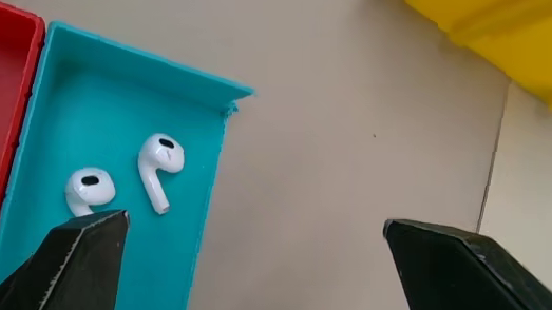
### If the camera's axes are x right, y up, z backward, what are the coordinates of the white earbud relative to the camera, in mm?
[-54, 7, -162]

